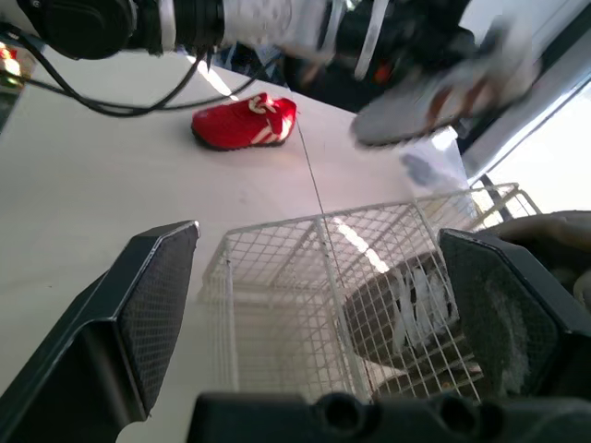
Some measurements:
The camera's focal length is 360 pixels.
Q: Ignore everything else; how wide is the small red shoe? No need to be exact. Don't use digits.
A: Seven centimetres.
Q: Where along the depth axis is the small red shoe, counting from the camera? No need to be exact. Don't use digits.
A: Fifty centimetres.
